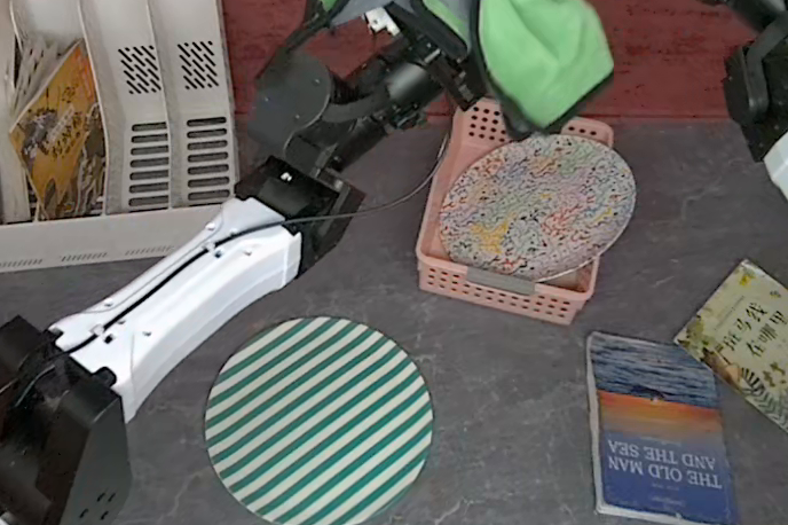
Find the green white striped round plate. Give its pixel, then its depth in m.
(314, 423), 0.928 m
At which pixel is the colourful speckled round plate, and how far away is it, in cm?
(529, 206), 107.4 cm
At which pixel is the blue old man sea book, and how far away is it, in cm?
(658, 406), 93.4 cm
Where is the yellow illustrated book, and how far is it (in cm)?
(62, 134), 100.4 cm
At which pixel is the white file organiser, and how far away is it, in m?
(62, 85), 0.977 m
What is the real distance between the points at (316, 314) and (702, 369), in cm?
45.9
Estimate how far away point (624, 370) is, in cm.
96.6
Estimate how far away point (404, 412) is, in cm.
93.8
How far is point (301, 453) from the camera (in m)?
0.906
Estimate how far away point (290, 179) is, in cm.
62.8
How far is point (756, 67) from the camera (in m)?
0.570
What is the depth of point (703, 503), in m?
0.870
